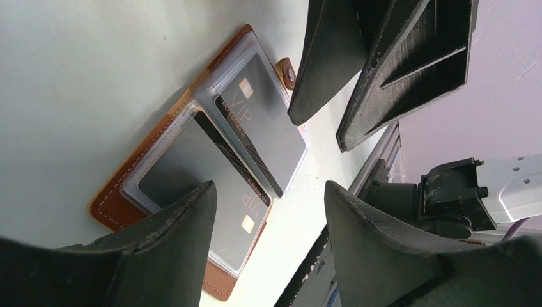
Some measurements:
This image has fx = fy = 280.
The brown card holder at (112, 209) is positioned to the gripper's left.
